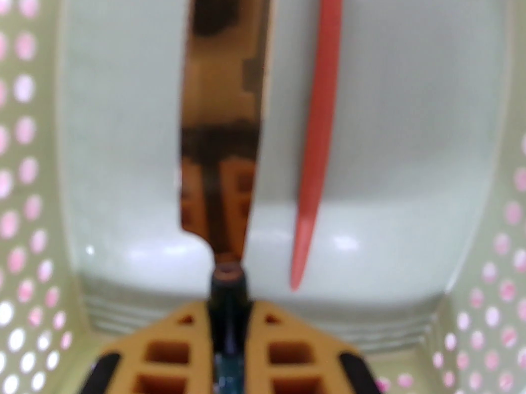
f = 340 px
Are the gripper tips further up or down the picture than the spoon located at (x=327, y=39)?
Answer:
In the picture, the gripper tips appear further down.
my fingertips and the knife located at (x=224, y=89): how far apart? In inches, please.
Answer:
I'd put it at 2.6in.
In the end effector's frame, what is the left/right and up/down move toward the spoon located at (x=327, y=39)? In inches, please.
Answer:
It's 1.2in right and 2.8in up.
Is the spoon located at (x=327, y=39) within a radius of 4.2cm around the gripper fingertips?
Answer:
nope
